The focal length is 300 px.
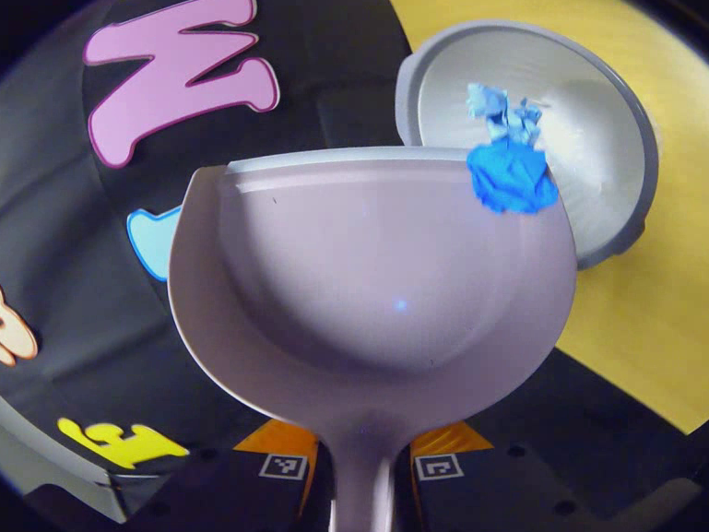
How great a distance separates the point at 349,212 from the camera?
0.460ft

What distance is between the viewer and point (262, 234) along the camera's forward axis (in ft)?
0.463

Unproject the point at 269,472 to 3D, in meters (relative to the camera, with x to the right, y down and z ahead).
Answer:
(-0.025, 0.066, 0.061)

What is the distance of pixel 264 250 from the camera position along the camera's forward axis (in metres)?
0.141

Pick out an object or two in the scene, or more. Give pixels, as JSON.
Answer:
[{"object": "pale lilac dustpan", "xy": [363, 288]}, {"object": "paler blue scrap", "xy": [506, 117]}, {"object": "grey garbage bin", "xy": [601, 139]}, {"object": "crumpled blue paper", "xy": [510, 183]}]

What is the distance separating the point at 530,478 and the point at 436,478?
0.028m

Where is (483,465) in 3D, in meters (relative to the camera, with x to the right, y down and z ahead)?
(0.037, 0.065, 0.061)

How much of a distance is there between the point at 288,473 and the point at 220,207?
0.141 meters

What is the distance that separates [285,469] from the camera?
64 mm

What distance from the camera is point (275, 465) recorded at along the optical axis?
0.066 metres

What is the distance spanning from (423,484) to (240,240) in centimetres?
14.0

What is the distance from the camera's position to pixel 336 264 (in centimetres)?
14.0

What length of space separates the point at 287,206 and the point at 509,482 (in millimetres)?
154

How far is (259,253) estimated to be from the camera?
0.462 ft

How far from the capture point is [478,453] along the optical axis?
0.220 feet
